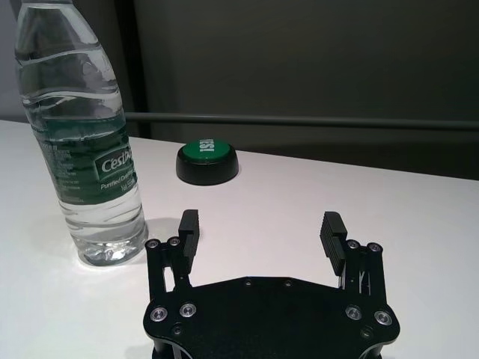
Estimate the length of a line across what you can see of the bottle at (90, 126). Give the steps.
Real size ≈ 6.1 cm
Opposite edges: (37, 142), (124, 116)
Size in pixels = √((124 - 37)² + (142 - 116)²) = 91 px
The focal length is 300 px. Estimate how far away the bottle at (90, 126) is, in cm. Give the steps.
Depth = focal length · real size / size in pixels = 300 · 6.1 / 91 = 20.1 cm
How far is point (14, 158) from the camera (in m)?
0.446
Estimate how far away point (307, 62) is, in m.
0.815
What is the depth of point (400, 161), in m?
0.929
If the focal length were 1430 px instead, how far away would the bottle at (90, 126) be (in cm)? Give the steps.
Depth = focal length · real size / size in pixels = 1430 · 6.1 / 91 = 95.9 cm
